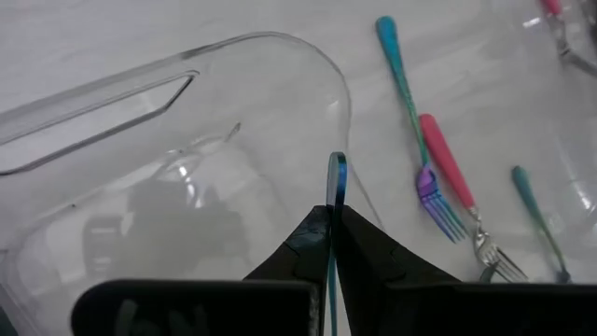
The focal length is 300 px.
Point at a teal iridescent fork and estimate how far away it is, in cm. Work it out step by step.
Location: (436, 205)
Opposite edges: (376, 23), (452, 241)
Size in pixels = sqrt((452 - 376)**2 + (241 - 23)**2) = 231 px
Physical size ~ 20.7 cm
Depth = focal length * physical size / size in pixels = 300 * 20.7 / 231 = 26.9 cm
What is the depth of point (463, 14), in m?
0.315
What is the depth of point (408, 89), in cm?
26.7
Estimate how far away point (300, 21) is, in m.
0.231
